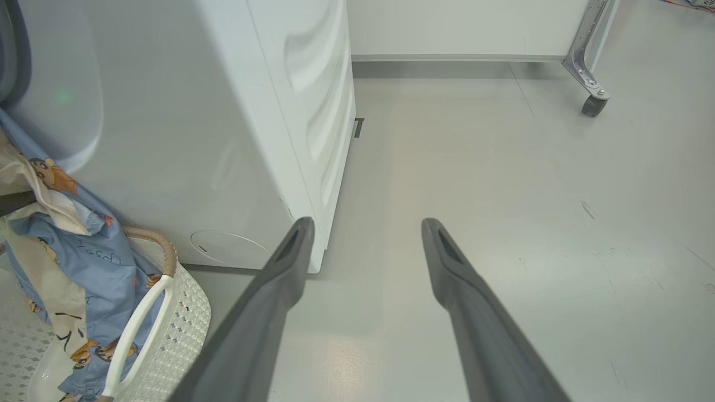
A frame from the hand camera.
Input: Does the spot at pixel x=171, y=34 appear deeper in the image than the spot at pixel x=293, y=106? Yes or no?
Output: no
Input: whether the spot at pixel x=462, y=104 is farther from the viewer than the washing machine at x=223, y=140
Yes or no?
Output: yes
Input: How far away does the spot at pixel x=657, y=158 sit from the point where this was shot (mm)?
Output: 579 mm
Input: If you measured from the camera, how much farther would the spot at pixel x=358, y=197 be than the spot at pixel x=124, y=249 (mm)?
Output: 219 mm
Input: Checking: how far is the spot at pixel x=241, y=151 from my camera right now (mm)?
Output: 237 mm
